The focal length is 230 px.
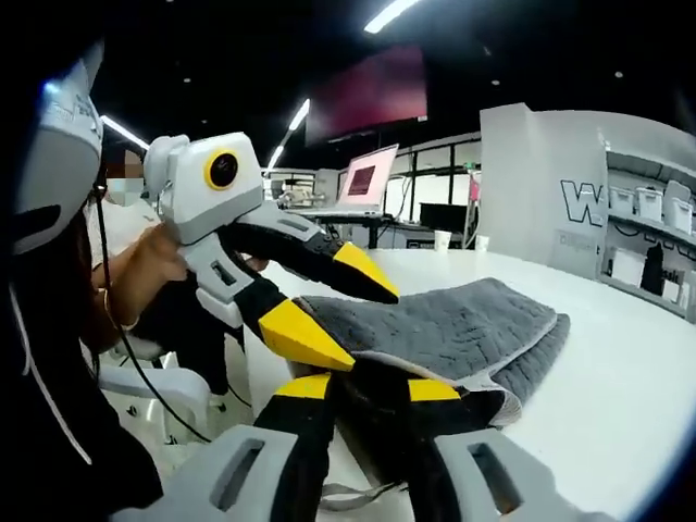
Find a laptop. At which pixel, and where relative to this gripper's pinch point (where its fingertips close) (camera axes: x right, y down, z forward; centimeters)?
(364, 185), offset (0.5, -37.3, 67.3)

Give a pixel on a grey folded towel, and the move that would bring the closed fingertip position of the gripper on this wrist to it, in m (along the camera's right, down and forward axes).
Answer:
[457, 322], offset (0.082, -0.007, 0.077)

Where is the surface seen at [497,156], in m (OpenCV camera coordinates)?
(1.705, -1.447, 2.220)

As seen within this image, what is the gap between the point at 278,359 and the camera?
0.595ft

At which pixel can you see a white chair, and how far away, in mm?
(181, 384), 221 mm

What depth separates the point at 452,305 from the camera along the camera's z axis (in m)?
0.24

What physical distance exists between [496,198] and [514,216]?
33.8 cm

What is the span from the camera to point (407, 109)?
554 mm

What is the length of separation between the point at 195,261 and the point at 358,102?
0.82 metres

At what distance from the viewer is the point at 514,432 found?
10.0 cm

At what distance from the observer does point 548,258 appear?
6.354 feet

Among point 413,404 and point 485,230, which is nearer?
point 413,404

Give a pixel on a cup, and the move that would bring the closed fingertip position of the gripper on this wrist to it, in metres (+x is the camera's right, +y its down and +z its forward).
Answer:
(481, 244), offset (0.578, -0.193, 0.880)

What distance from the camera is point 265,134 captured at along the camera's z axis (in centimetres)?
389.9

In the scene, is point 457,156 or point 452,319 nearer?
point 452,319

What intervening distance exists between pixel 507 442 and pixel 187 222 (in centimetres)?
18.5

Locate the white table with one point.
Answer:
(609,370)

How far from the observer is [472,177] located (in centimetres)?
251.6

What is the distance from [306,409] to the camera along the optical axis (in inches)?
2.79

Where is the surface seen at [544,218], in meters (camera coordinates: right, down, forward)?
(2.063, -0.609, 1.918)

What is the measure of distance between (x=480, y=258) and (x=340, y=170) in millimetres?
5271
